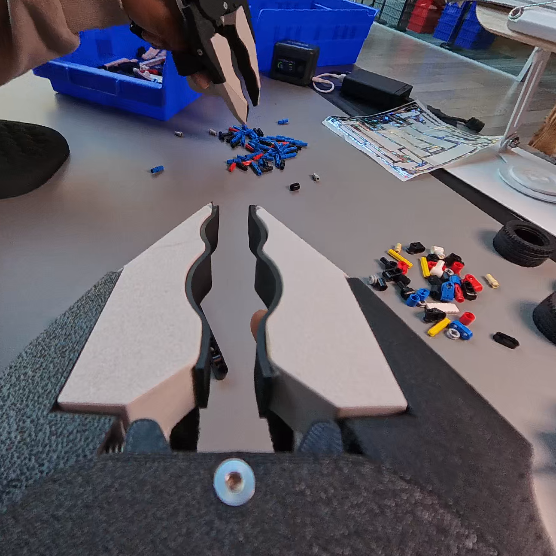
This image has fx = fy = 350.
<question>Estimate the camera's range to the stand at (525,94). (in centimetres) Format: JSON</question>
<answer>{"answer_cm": 43.6}</answer>
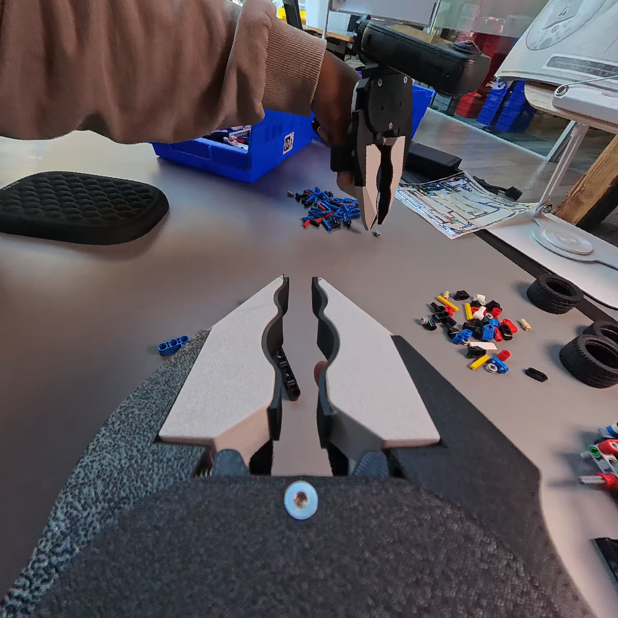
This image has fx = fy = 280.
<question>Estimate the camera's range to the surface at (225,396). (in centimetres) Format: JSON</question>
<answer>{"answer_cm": 7.3}</answer>
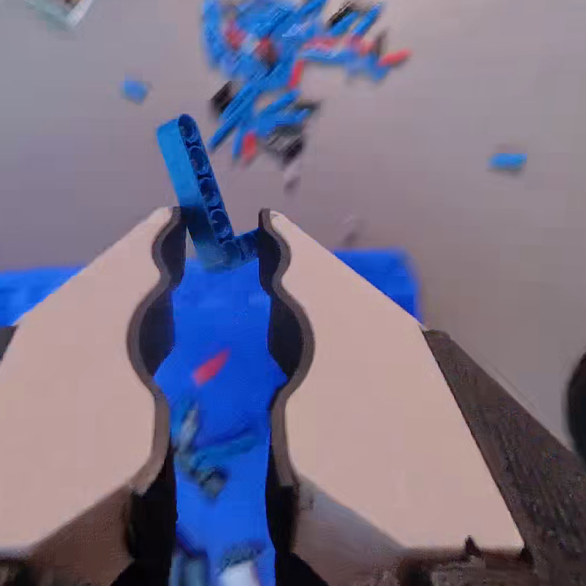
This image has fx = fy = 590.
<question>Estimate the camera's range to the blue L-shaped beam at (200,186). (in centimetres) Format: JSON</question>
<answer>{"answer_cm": 14.2}</answer>
